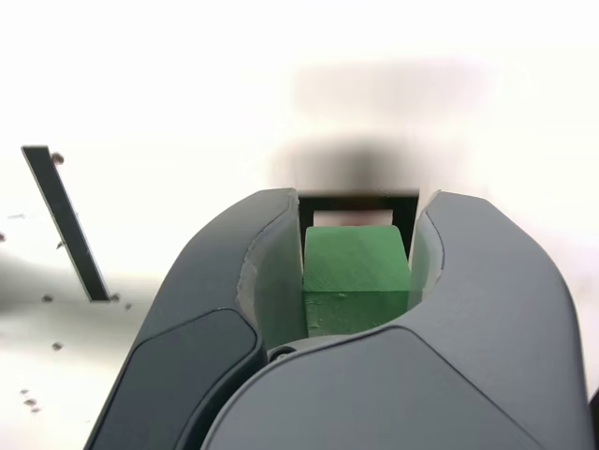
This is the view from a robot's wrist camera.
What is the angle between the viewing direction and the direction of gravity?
32 deg
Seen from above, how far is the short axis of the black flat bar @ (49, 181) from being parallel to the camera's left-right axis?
4 deg
